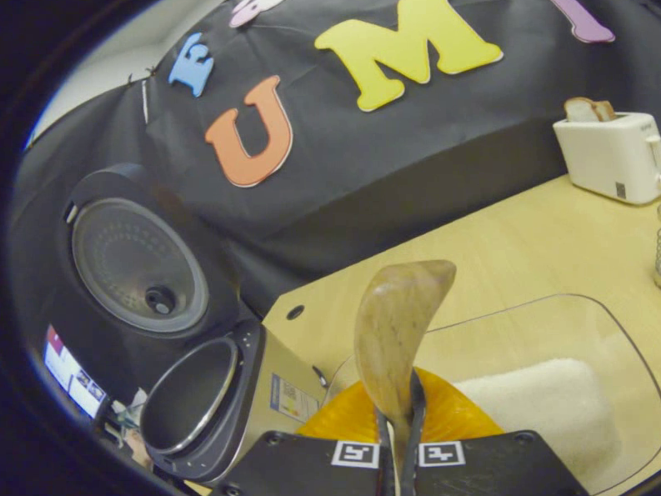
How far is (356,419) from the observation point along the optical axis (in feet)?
0.287

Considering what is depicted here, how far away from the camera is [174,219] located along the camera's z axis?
19.6 cm

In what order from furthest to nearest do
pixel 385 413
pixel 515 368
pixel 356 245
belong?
pixel 356 245, pixel 515 368, pixel 385 413

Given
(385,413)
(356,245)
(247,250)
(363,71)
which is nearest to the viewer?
(385,413)

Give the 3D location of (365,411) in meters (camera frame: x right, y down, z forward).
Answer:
(0.011, 0.075, 0.093)

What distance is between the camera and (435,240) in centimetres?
60.2

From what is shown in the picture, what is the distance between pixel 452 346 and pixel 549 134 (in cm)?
55.5

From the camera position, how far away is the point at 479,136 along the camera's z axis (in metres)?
0.491

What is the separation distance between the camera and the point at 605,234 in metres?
0.264

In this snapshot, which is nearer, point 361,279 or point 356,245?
point 361,279

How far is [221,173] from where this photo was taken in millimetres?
833

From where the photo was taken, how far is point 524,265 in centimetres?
33.7

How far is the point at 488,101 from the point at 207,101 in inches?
33.42

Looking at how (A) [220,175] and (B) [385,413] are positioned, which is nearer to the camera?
(B) [385,413]

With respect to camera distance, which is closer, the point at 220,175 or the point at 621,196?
the point at 621,196

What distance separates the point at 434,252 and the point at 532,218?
22.3 cm

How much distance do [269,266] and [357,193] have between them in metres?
0.449

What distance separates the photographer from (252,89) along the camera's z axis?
0.667 m

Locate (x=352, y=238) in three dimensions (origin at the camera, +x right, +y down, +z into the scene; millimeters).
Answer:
(60, -31, 767)

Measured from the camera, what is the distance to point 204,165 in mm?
842

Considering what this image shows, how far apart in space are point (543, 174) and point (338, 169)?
0.502m

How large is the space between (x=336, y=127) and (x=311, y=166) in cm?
13.4

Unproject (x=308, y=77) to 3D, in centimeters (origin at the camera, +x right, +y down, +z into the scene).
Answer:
(-8.8, -49.9, 58.7)
